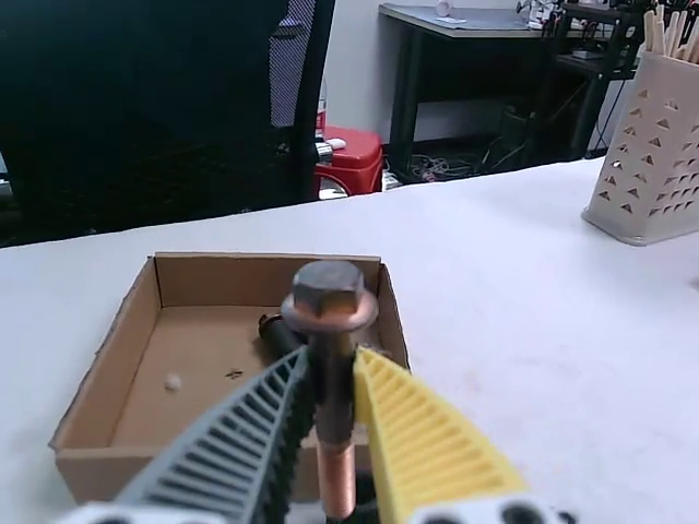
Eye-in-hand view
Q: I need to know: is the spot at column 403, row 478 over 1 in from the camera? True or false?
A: True
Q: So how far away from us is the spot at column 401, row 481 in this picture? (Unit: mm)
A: Approximately 86 mm
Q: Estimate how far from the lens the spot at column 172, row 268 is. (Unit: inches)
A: Approximately 12.2 in
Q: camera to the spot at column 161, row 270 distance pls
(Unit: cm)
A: Approximately 30.8 cm
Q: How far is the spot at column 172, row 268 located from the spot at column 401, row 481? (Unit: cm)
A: Approximately 25.6 cm
